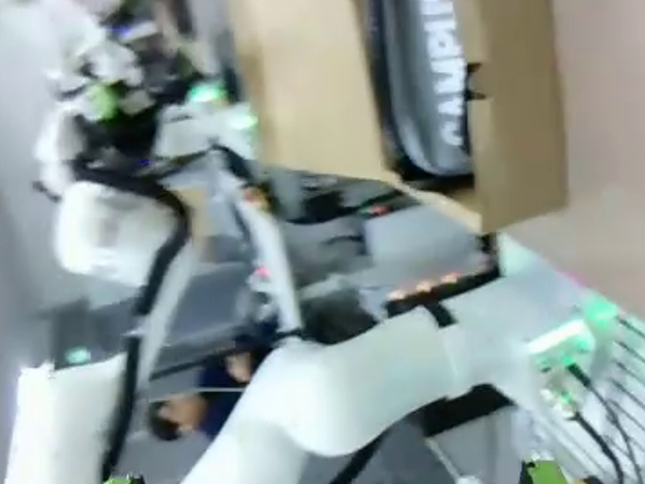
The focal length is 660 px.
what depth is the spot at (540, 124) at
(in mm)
approximately 488mm
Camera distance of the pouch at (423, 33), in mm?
approximately 554mm
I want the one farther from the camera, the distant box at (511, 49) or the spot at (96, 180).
the spot at (96, 180)
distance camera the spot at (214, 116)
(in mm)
approximately 2312mm
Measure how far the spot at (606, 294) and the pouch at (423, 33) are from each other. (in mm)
approximately 269mm
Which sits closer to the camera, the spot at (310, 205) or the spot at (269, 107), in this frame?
the spot at (269, 107)
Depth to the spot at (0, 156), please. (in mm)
approximately 5440mm
